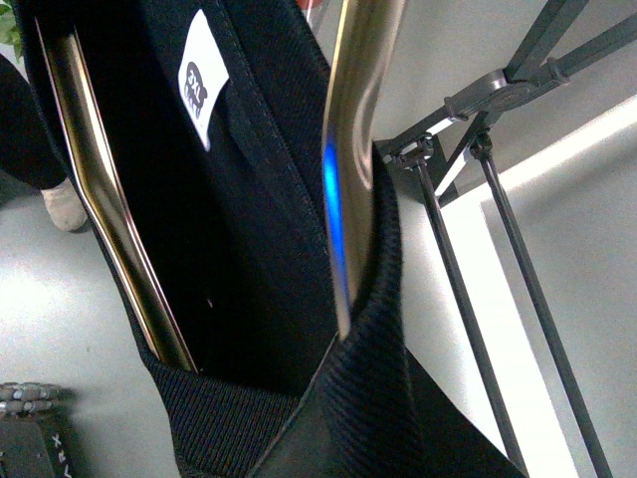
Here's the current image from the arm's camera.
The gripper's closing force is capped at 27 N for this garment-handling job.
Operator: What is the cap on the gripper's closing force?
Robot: 27 N
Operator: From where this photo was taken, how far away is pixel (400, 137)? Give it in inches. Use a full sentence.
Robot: From where the picture was taken, pixel (400, 137) is about 32.7 in away.
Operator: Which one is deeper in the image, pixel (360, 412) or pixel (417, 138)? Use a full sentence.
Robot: When pixel (417, 138) and pixel (360, 412) are compared by camera distance, the farther is pixel (417, 138).
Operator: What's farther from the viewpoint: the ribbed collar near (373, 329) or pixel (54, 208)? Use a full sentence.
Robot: Comparing pixel (54, 208) and the ribbed collar near (373, 329), the more distant object is pixel (54, 208).
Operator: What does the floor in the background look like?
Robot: A plain, smooth grey floor
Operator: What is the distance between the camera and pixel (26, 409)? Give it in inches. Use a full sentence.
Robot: The distance between the lens and pixel (26, 409) is 36.1 in.
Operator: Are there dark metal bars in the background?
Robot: Yes, dark metal bars are visible in the background.
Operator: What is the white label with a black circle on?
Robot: The white label is on the dark fabric.
